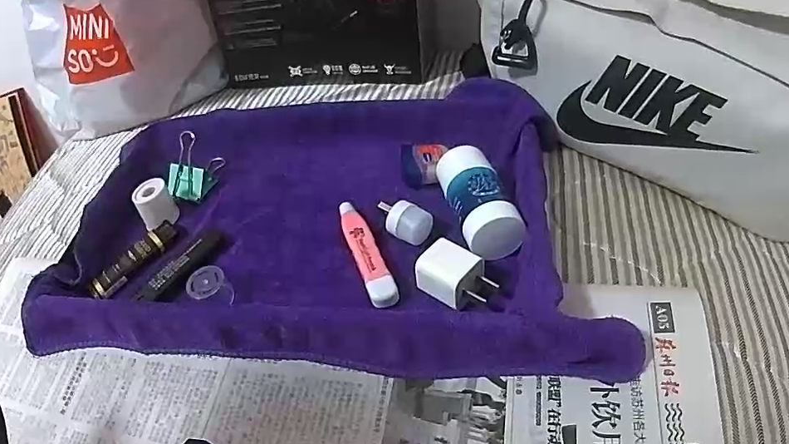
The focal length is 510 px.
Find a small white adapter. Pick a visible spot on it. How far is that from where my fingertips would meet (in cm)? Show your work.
Where the fingertips would meet: pixel (449, 439), depth ≈ 12.9 cm
Small white adapter: pixel (449, 275), depth ≈ 27.2 cm
Ahead = object depth − fingertip depth = 27.2 − 12.9 = 14.3 cm
Right of the fingertips ≈ 0.1 cm
Down from the fingertips ≈ -4.9 cm
Total distance = √(ahead² + right² + down²) = √(14.3² + 0.1² + (-4.9)²) = 15.1 cm
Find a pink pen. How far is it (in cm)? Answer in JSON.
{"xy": [380, 286], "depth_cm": 28.7}
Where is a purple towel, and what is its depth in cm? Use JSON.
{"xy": [297, 162], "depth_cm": 38.3}
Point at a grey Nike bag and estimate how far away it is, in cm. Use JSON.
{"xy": [703, 53], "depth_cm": 27.4}
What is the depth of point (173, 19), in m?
0.388
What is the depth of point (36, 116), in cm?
62.6
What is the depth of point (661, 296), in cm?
28.5
